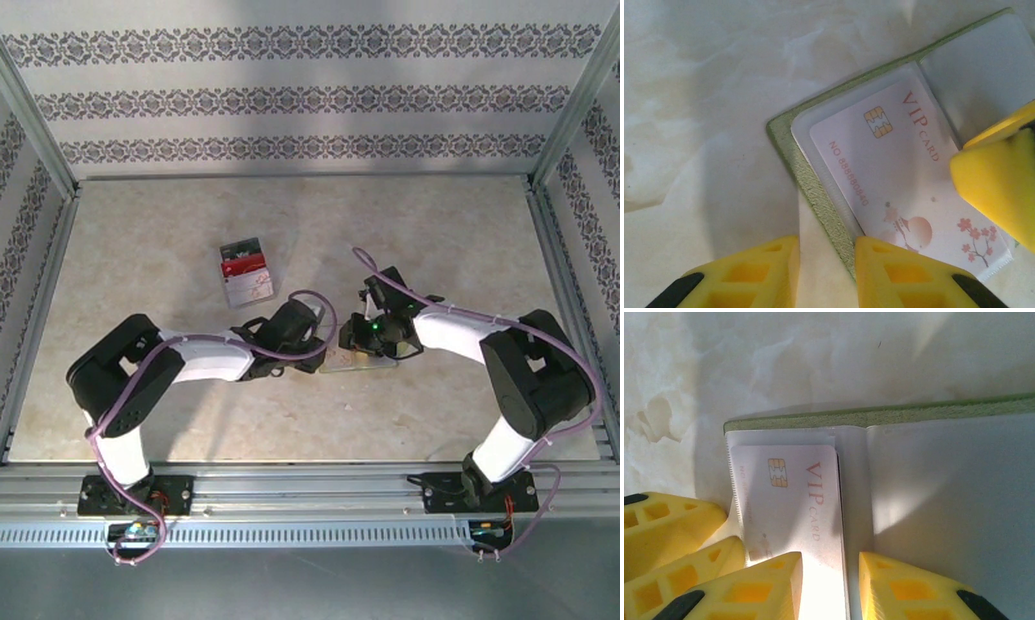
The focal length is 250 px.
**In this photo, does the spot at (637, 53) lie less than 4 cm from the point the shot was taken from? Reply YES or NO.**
NO

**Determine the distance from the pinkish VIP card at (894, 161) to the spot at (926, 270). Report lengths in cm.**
Roughly 4.4 cm

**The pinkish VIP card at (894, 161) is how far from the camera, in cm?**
Roughly 10.0 cm

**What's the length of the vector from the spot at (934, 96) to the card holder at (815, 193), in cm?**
Roughly 6.7 cm

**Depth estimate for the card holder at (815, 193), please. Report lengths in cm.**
Roughly 9.7 cm

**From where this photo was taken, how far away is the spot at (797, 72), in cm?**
Roughly 10.6 cm

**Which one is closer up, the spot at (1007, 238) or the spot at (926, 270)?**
The spot at (926, 270)

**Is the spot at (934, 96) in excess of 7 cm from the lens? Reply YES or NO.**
YES

